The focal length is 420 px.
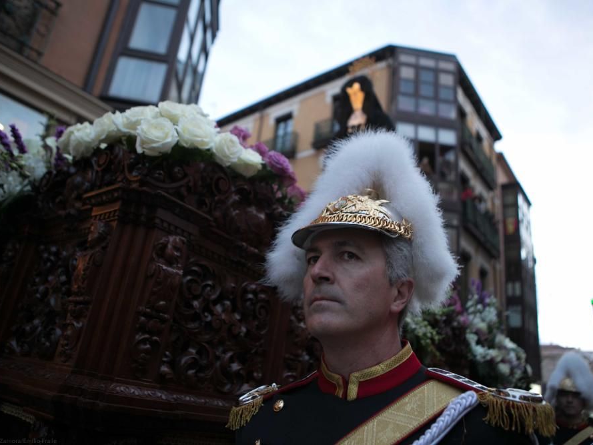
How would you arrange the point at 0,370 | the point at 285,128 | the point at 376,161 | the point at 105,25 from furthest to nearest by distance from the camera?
the point at 285,128 → the point at 105,25 → the point at 0,370 → the point at 376,161

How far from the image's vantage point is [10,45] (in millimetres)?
6469

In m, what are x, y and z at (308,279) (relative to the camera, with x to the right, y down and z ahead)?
(0.05, 0.24, 1.77)

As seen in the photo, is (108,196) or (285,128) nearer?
(108,196)

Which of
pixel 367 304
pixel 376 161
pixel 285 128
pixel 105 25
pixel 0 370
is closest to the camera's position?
pixel 367 304

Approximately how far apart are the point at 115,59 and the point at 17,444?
311 inches

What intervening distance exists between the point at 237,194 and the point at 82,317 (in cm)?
118

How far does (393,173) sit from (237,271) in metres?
1.26

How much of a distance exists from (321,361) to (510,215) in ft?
87.8

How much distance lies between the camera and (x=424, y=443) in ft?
4.42

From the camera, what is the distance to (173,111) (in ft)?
8.79

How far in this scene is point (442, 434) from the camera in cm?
136

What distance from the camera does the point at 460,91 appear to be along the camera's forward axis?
19.2 m

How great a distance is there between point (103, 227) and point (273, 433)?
4.40 ft

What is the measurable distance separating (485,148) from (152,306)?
23.2m

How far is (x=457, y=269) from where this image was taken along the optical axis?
6.76 feet

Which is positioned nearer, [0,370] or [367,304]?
[367,304]

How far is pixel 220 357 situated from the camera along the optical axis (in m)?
2.47

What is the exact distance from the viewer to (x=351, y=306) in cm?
160

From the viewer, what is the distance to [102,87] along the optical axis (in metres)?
8.05

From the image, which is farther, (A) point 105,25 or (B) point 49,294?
(A) point 105,25

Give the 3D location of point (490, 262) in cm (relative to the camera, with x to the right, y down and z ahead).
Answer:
(977, 201, 2120)

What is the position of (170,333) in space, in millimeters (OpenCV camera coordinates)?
(-682, 598, 2262)
